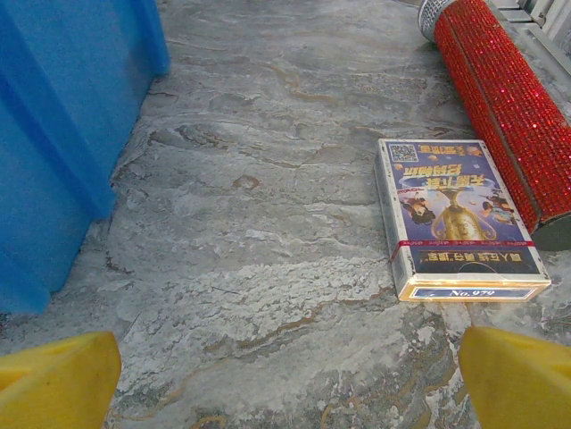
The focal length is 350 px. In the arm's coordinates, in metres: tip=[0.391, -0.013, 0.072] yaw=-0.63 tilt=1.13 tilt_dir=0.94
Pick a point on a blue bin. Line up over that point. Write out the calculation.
Blue bin: at (82, 60)
Spot straight below the gripper: (291, 394)
Gap right in the picture ≈ -0.096 m
Gap up in the picture ≈ 0.129 m
Picture right, in the arm's axes = (cos(yaw), sin(yaw)) = (cos(-0.63), sin(-0.63)) = (0.808, -0.589)
Picture up, in the arm's axes = (-sin(yaw), cos(yaw)) = (0.589, 0.808)
Move = gap right × picture right + gap up × picture up = -0.096 × (0.808, -0.589) + 0.129 × (0.589, 0.808) = (-0.002, 0.161) m
Goal = tip + move = (0.391, -0.013) + (-0.002, 0.161) = (0.389, 0.148) m
Length of the move = √((-0.002)² + 0.161²) = 0.161 m
Lined up before moving (within 0.02 m)? 0.161 ≥ 0.02, so no
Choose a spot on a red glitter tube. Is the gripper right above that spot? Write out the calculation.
Red glitter tube: at (524, 130)
Spot straight below the gripper: (291, 394)
Gap right in the picture ≈ 0.121 m
Gap up in the picture ≈ 0.112 m
Picture right, in the arm's axes = (cos(yaw), sin(yaw)) = (cos(-0.63), sin(-0.63)) = (0.808, -0.589)
Picture up, in the arm's axes = (-sin(yaw), cos(yaw)) = (0.589, 0.808)
Move = gap right × picture right + gap up × picture up = 0.121 × (0.808, -0.589) + 0.112 × (0.589, 0.808) = (0.164, 0.019) m
Goal = tip + move = (0.391, -0.013) + (0.164, 0.019) = (0.555, 0.006) m
Length of the move = √(0.164² + 0.019²) = 0.165 m
Lined up (within 0.02 m)? 0.165 ≥ 0.02, so no
